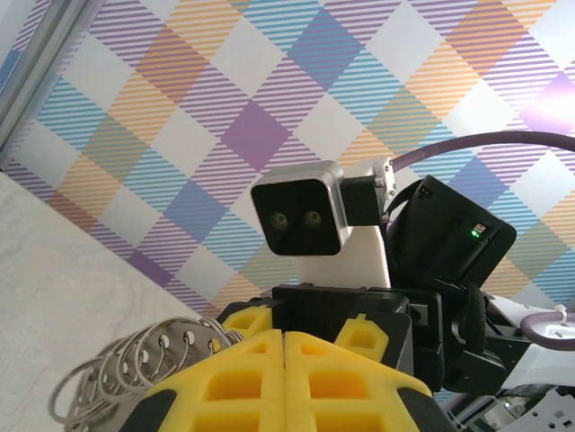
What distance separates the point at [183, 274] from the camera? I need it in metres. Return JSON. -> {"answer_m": 0.682}
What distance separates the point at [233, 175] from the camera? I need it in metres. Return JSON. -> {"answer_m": 0.624}
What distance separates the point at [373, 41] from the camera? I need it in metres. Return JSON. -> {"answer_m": 0.551}
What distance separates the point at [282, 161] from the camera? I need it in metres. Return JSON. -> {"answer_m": 0.614}
